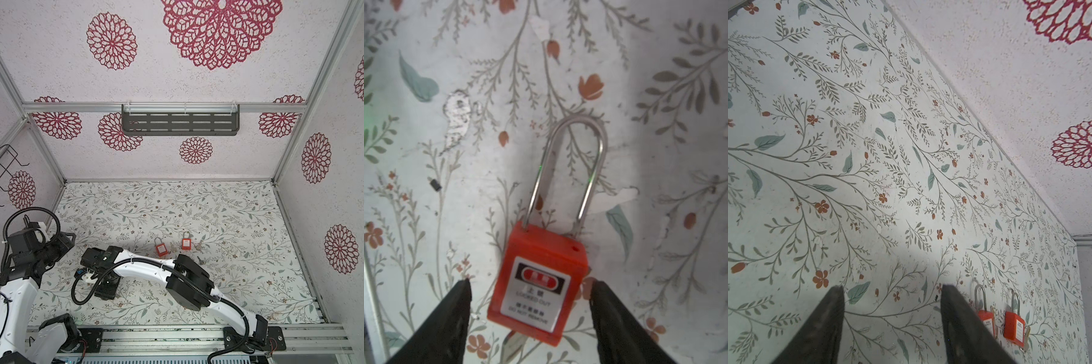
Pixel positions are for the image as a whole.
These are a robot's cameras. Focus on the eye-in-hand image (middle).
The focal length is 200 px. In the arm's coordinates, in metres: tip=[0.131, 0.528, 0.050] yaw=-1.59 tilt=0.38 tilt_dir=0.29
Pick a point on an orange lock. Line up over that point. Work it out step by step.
Orange lock: at (538, 293)
Where the gripper would land: (530, 286)
Gap right in the image: about 0.004 m
Gap up in the image: about -0.003 m
Image right, in the arm's axes = (cos(yaw), sin(yaw)) = (cos(-1.59), sin(-1.59)) = (-0.019, -1.000)
Image up, in the arm's axes = (-sin(yaw), cos(yaw)) = (1.000, -0.019)
Move = gap right * image right + gap up * image up = 0.004 * (-0.019, -1.000) + (-0.003) * (1.000, -0.019) = (-0.003, -0.004) m
Target = tip + move = (0.131, 0.528) + (-0.003, -0.004) = (0.128, 0.524) m
Distance to move = sqrt((-0.003)^2 + (-0.004)^2) = 0.005 m
Lined up already (within 0.02 m)? 0.005 < 0.02, so yes
